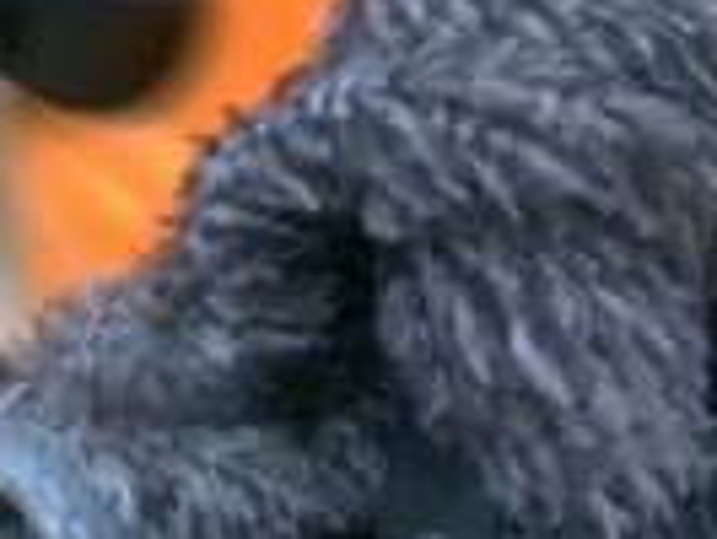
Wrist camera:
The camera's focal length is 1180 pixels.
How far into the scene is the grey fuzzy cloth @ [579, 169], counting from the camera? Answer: 79 millimetres
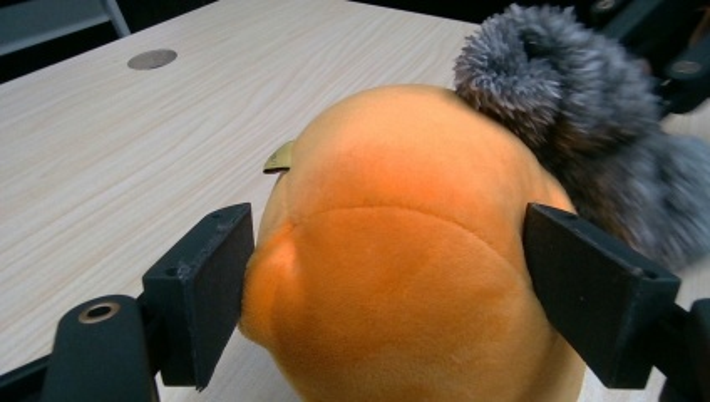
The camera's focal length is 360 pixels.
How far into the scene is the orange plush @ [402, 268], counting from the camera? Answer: 77 millimetres
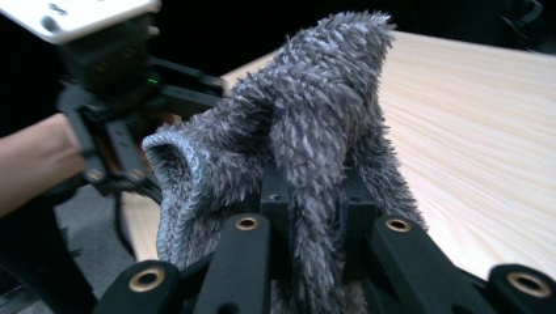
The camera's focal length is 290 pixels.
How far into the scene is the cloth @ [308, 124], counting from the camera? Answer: 82 millimetres
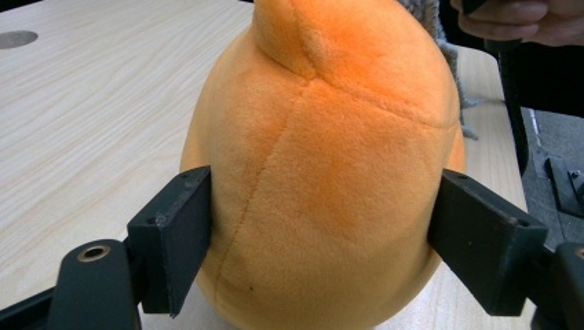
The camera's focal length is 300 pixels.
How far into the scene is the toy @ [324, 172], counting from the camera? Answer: 70 millimetres
